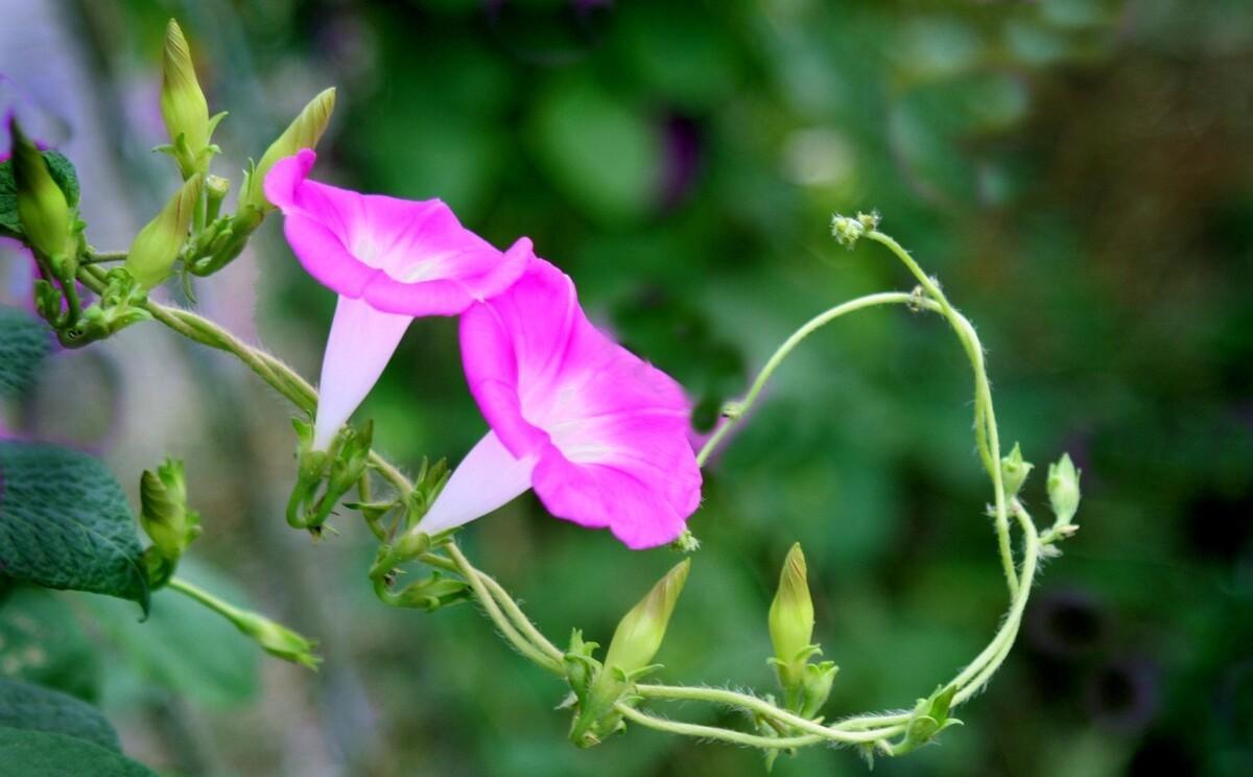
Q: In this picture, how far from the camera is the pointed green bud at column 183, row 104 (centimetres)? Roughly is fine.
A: 44cm
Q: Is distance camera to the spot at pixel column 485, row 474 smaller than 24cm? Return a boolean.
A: false
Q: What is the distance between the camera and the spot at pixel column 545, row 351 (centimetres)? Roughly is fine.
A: 44cm
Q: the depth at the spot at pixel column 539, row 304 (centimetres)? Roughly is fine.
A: 43cm
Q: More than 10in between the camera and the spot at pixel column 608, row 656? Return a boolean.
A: true
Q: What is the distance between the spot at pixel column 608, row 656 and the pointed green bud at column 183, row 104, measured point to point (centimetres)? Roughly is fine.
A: 16cm
